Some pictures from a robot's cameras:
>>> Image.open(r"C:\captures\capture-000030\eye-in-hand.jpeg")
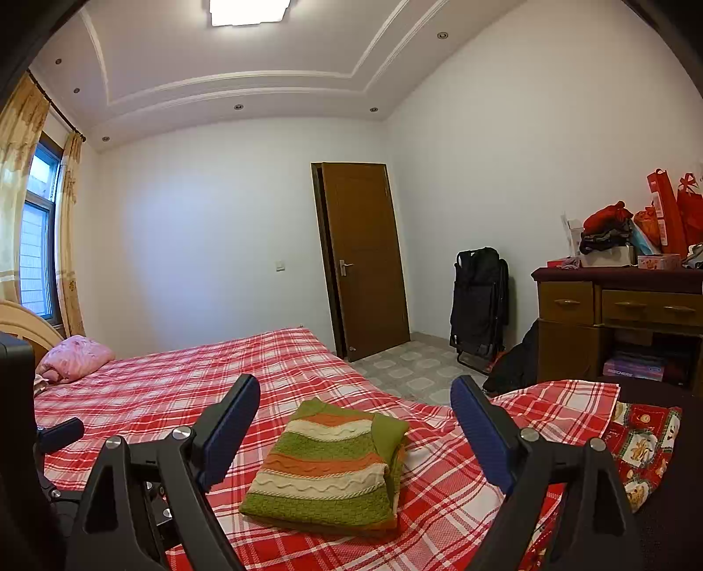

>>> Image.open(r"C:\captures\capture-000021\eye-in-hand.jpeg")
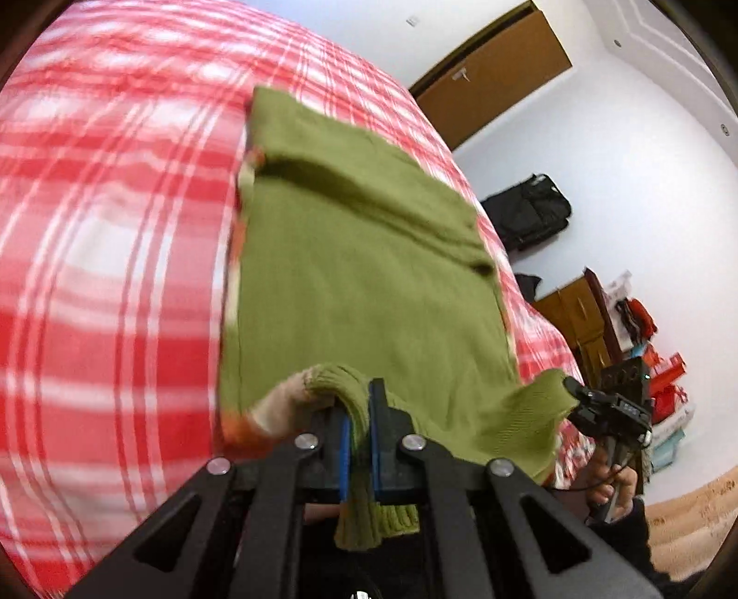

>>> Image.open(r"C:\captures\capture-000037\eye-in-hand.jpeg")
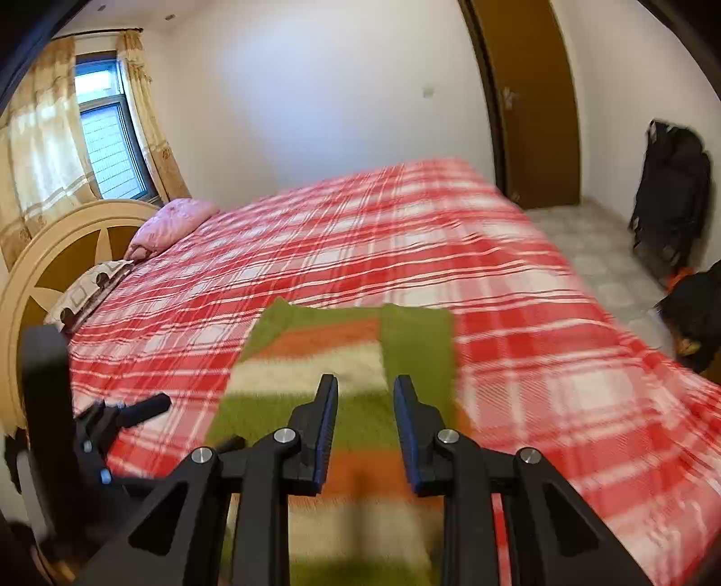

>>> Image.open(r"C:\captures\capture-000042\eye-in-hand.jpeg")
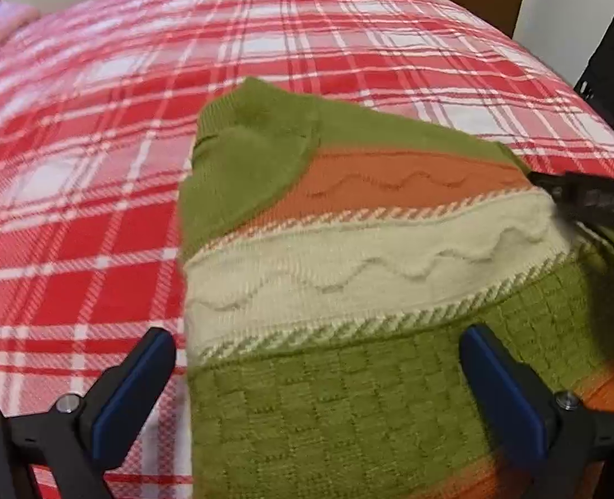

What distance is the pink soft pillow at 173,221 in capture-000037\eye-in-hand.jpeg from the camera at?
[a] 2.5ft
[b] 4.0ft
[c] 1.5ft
[b]
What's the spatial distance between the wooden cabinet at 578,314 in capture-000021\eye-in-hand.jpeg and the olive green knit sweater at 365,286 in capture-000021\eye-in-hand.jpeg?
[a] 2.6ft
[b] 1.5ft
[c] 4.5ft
[c]
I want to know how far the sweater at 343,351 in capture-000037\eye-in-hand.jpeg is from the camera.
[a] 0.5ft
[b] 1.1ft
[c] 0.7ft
[c]
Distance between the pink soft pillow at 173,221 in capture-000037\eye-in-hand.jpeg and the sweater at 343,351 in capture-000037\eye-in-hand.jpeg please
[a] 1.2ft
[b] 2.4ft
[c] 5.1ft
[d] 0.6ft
[c]
